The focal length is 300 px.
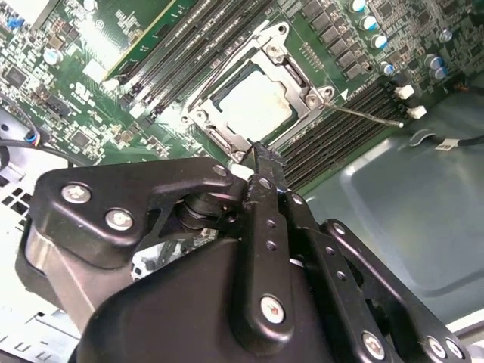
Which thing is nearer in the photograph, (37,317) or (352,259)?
(352,259)

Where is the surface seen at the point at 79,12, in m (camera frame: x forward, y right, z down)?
(0.191, -0.104, -0.108)

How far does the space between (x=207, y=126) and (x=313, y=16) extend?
0.10 meters

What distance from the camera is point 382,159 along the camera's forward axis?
0.779 feet

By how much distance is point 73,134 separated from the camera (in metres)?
0.23

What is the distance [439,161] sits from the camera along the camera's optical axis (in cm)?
19.7

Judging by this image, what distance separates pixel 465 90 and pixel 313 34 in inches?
4.66

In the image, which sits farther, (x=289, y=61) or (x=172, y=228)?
(x=289, y=61)

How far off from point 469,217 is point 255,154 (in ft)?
0.39

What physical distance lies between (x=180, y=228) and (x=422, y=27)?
8.22 inches

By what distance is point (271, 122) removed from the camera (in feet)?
0.74

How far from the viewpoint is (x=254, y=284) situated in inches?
2.59

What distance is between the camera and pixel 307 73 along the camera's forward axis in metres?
0.21

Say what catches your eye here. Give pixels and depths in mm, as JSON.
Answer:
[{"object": "cpu", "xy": [257, 102], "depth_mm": 216}, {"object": "thin metal lever", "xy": [364, 115], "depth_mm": 227}]

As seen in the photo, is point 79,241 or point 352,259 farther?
point 352,259

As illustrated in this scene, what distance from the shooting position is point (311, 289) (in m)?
0.08

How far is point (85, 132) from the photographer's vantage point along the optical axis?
0.23m

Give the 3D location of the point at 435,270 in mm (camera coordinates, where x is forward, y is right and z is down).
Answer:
(151, 99, 46)
